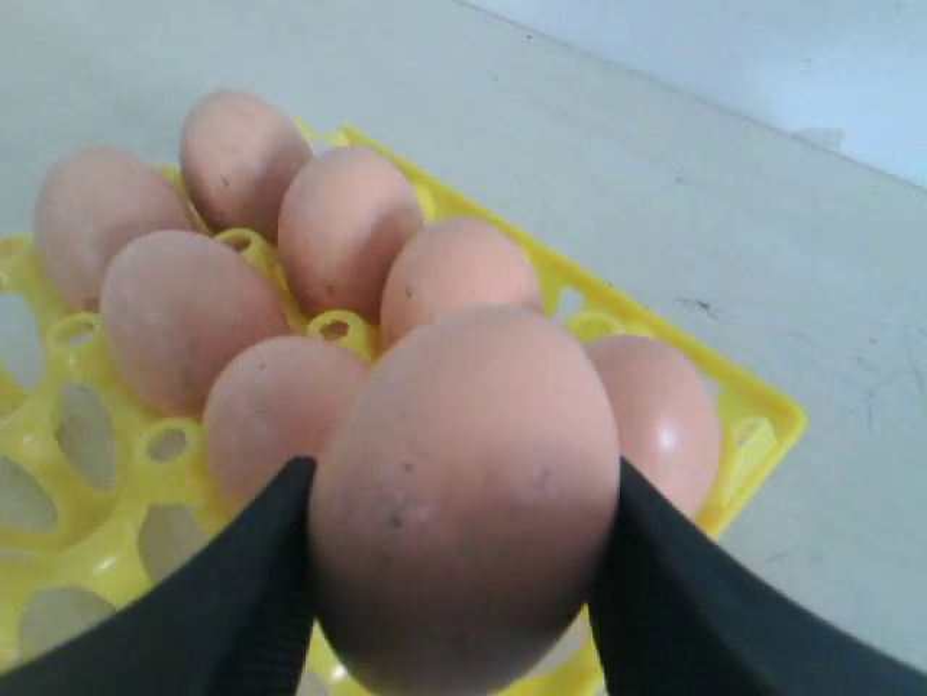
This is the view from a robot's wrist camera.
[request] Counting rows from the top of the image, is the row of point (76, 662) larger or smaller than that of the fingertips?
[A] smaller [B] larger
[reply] [B]
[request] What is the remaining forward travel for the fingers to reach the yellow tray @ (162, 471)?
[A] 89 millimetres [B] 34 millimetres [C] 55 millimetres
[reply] [B]
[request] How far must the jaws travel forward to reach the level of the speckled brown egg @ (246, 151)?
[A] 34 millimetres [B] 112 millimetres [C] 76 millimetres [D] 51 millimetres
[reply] [B]
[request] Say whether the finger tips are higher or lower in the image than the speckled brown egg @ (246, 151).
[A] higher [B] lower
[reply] [B]
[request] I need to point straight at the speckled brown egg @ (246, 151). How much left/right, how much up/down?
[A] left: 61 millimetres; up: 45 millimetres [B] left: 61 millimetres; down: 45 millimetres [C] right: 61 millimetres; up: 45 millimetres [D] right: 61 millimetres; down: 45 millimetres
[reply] [A]
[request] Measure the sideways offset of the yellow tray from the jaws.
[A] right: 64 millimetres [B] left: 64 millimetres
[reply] [B]
